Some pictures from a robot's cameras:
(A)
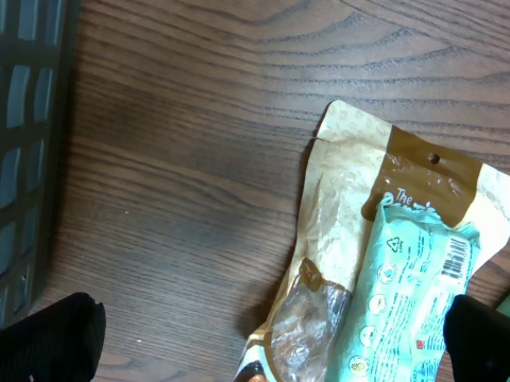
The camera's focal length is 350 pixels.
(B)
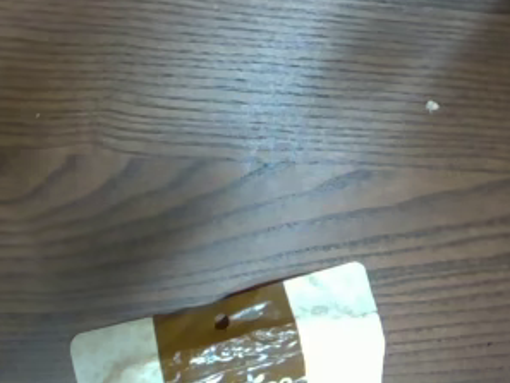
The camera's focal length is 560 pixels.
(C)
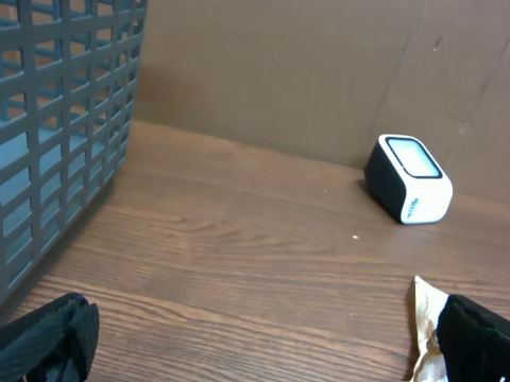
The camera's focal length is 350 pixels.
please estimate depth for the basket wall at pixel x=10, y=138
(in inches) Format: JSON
{"result_in": 7.1}
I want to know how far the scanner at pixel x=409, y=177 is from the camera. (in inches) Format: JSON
{"result_in": 18.6}
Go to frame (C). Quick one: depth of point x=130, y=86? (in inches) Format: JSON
{"result_in": 13.6}
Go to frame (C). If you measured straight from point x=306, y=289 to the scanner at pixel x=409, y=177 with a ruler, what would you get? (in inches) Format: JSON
{"result_in": 9.3}
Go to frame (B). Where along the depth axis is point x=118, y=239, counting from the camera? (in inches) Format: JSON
{"result_in": 10.8}
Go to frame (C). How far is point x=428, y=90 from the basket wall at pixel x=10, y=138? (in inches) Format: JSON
{"result_in": 22.4}
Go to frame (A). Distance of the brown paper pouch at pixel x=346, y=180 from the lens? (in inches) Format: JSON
{"result_in": 8.3}
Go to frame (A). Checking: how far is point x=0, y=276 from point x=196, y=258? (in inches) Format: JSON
{"result_in": 4.5}
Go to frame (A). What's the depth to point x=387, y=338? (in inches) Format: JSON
{"result_in": 8.0}
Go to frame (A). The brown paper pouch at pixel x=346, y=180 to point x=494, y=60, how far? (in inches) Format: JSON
{"result_in": 4.8}
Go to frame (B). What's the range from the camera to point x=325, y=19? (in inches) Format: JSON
{"result_in": 10.8}
